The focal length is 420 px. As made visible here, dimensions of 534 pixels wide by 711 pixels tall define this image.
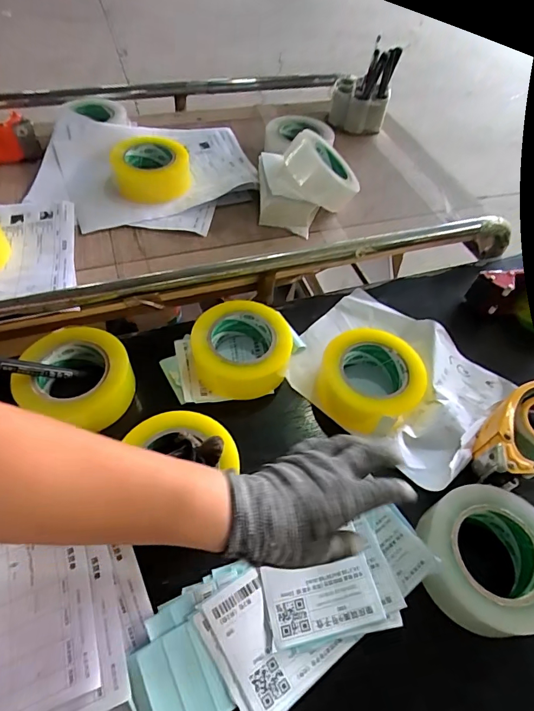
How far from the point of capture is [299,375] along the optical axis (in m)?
0.540

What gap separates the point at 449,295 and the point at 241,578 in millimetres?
474

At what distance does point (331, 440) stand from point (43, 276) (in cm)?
43.1

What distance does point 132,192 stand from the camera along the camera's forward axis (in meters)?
0.669

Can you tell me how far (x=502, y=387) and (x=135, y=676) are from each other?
503 millimetres

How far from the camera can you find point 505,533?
1.358 feet

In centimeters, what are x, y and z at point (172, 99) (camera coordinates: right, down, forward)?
(-17.9, -48.6, 78.8)

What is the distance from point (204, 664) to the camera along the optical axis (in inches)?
13.67

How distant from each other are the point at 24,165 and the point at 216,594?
0.684 m

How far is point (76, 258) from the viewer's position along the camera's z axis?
57.4 centimetres

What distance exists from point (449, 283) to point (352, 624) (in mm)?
491

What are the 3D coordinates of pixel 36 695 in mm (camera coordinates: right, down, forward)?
(-179, 264, 322)

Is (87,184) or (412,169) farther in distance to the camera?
(412,169)

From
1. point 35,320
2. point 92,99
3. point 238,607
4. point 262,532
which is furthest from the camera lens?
point 92,99

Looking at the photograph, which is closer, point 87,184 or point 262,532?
point 262,532

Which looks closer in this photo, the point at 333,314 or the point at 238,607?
the point at 238,607

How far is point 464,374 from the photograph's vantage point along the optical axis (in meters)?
0.537

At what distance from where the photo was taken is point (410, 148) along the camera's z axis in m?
0.736

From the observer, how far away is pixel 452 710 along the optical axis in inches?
13.32

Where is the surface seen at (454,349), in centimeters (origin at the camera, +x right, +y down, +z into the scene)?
(24.8, -0.8, 55.0)

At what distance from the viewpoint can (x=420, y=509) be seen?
1.418 ft

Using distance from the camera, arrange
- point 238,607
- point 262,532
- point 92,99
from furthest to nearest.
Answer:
point 92,99 > point 238,607 > point 262,532

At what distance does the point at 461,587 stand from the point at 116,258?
556 mm
